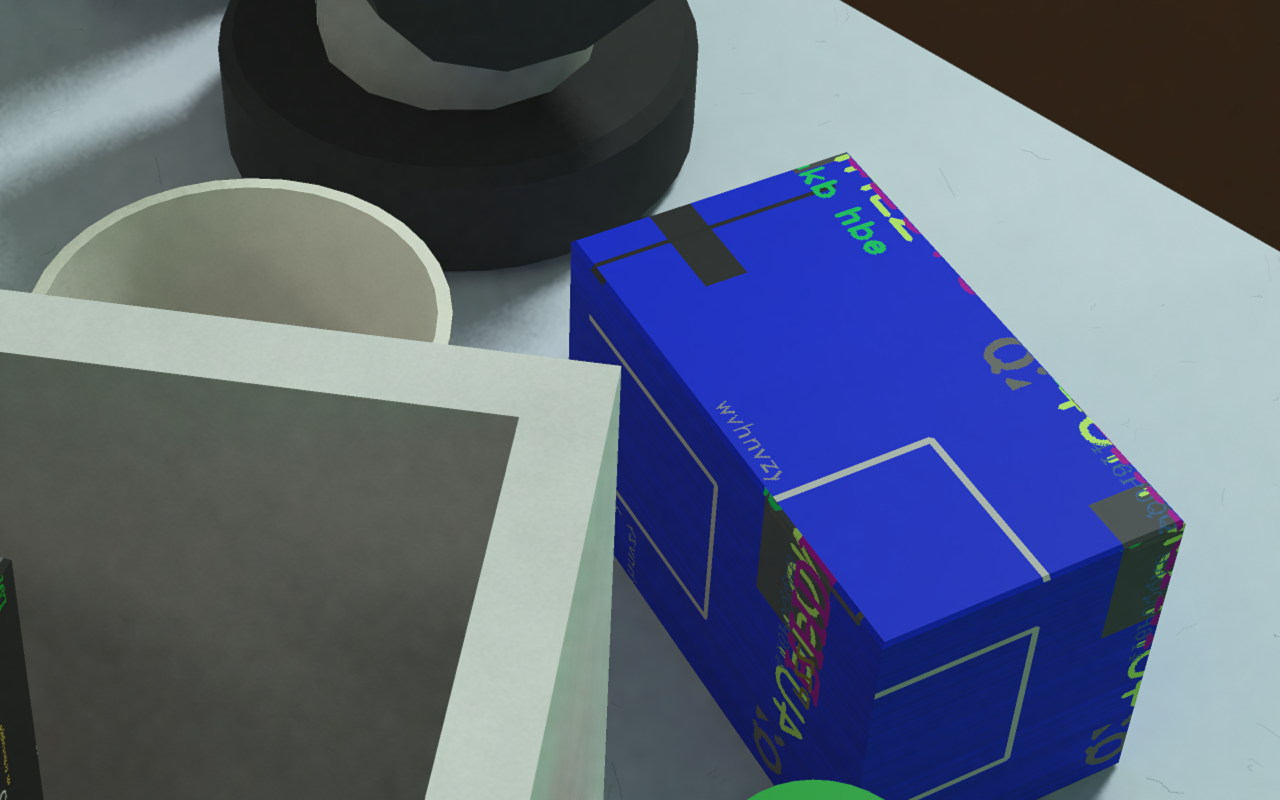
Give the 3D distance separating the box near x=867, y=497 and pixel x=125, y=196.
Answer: Around 0.264 m
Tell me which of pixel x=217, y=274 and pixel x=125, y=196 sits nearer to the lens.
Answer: Pixel x=217, y=274
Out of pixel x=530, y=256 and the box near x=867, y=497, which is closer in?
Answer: The box near x=867, y=497
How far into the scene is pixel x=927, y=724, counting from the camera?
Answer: Around 0.493 m
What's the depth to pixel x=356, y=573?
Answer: Around 0.409 m
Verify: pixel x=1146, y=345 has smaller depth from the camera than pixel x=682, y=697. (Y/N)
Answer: N
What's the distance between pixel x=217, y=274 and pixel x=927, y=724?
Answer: Around 0.186 m
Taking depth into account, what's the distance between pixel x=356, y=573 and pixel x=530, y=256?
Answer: Around 0.248 m
